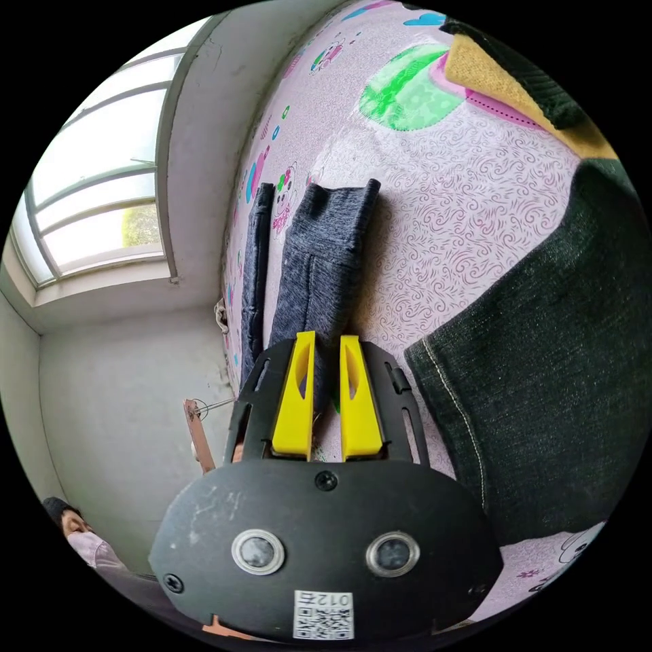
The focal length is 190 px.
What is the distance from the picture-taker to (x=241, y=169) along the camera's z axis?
2.450 feet

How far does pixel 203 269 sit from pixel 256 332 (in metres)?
1.567

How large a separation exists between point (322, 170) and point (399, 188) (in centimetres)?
14.0

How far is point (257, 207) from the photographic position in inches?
14.14

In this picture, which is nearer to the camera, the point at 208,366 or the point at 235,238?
the point at 235,238

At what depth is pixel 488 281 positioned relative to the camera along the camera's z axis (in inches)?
3.52

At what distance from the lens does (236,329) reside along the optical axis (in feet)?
3.261

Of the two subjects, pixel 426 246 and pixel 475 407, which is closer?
pixel 475 407

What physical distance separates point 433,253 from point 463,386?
0.093 metres

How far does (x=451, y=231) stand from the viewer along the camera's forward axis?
0.340 feet

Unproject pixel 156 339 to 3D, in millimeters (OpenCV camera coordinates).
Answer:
(-1928, 85, 1644)

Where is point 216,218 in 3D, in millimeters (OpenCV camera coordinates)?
(-812, -839, 1118)

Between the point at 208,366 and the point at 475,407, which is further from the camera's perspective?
the point at 208,366

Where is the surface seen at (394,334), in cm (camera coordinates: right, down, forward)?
(5.9, 0.2, 15.7)

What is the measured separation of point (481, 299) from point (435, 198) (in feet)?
0.268

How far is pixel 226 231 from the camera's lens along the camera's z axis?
122.4cm

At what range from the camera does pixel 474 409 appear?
9.3cm

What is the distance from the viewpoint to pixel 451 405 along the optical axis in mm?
104

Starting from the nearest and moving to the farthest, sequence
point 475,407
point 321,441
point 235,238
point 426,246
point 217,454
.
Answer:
point 475,407
point 426,246
point 321,441
point 235,238
point 217,454

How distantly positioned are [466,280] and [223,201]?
1.495 m

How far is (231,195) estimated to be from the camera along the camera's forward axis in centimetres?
99.3

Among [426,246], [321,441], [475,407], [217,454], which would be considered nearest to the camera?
[475,407]
